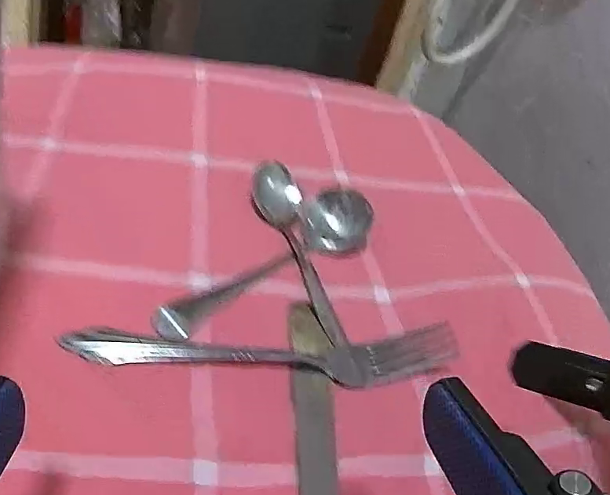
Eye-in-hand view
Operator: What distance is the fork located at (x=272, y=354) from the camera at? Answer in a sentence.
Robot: I'd say 21.1 cm.
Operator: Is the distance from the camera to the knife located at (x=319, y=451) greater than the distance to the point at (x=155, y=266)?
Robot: no
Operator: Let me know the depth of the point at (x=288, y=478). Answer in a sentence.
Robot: I'd estimate 16.9 cm.
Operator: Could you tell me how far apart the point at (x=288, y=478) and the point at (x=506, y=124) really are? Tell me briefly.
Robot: About 80.5 cm, straight-line.
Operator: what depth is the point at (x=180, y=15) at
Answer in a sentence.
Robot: The point at (x=180, y=15) sits about 112.5 cm away.
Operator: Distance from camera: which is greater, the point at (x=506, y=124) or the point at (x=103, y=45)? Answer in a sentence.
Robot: It would be the point at (x=103, y=45).
